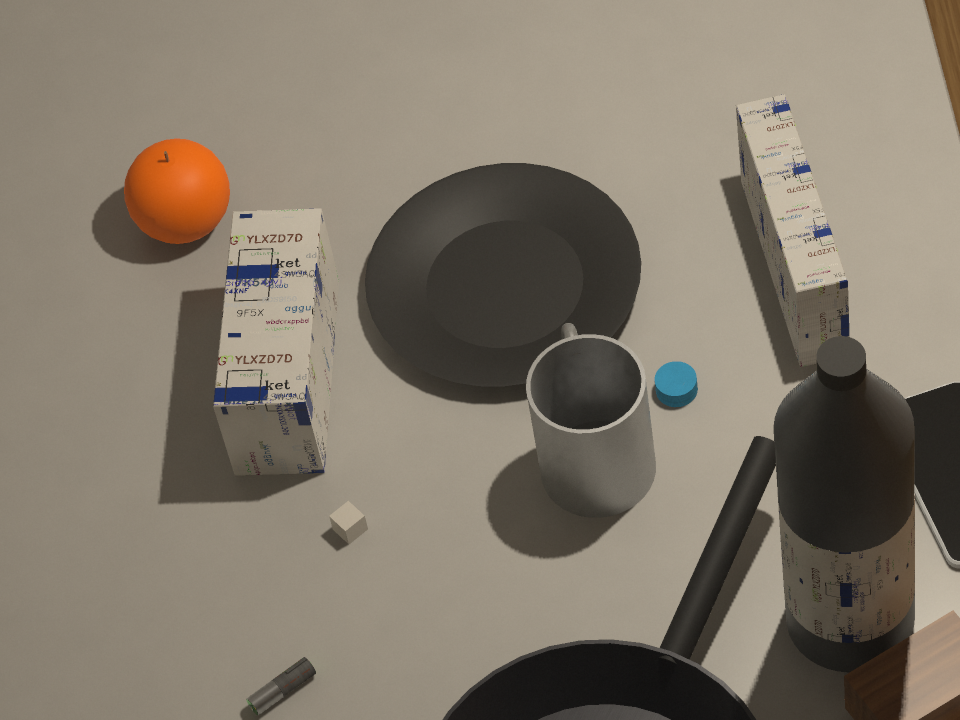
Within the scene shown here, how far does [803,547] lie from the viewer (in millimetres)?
2114

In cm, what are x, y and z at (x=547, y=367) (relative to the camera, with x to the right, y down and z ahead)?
(4.7, 0.5, 228.3)

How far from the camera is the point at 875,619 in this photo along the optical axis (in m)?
2.172

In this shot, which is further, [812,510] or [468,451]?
[468,451]

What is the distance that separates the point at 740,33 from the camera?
8.392 ft

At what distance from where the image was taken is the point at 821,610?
7.107 ft

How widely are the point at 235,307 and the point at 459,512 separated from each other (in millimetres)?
217

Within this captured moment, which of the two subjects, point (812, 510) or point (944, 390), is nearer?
point (812, 510)

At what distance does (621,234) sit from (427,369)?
0.183 meters

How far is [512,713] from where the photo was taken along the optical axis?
2.216 metres

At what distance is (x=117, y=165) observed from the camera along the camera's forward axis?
8.368 feet

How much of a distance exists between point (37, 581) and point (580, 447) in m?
0.407

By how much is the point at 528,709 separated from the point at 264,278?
37.5cm

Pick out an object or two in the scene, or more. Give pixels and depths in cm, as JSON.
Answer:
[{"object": "mug", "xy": [586, 400], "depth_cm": 233.7}, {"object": "plate", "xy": [500, 271], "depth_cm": 244.6}]

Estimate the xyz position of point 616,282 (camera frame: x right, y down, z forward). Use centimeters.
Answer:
(10.0, -5.7, 241.6)

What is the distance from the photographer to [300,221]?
7.819 ft

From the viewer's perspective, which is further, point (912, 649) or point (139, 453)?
point (139, 453)

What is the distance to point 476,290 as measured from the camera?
7.999 ft
